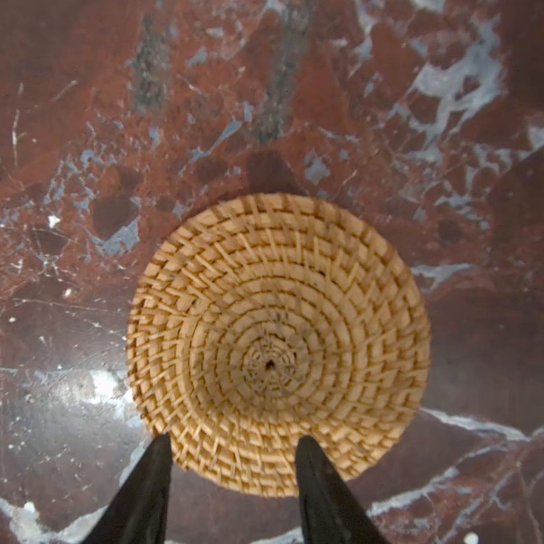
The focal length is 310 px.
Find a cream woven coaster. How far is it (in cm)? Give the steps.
Location: (278, 344)
Edge pixels: (131, 385), (422, 301)
Apparent size = √((422 - 131)² + (385 - 301)²) = 303 px
Physical size ≈ 10.5 cm
Depth = focal length × physical size / apparent size = 310 × 10.5 / 303 = 10.7 cm
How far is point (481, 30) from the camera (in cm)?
9.0
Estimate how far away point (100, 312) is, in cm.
11.5
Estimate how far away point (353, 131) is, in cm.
9.7
